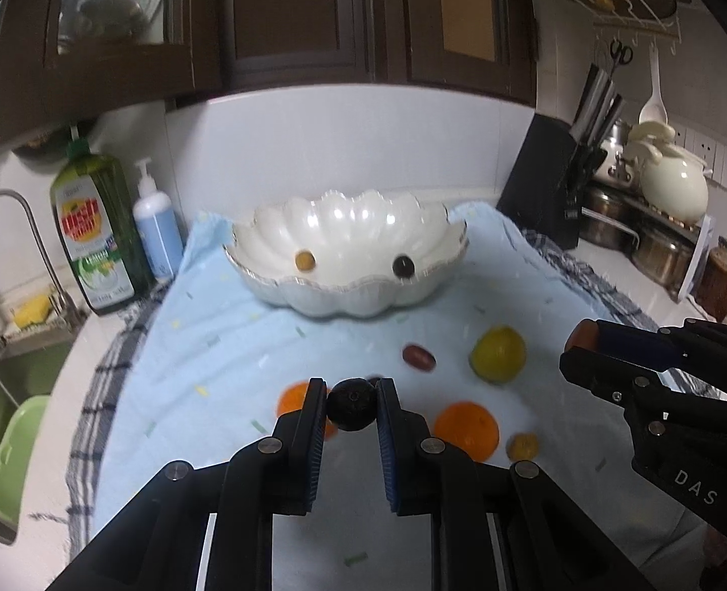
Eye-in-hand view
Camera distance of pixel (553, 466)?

0.17 m

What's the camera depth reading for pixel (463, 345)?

0.28 m

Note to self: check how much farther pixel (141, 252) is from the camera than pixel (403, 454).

0.28 m

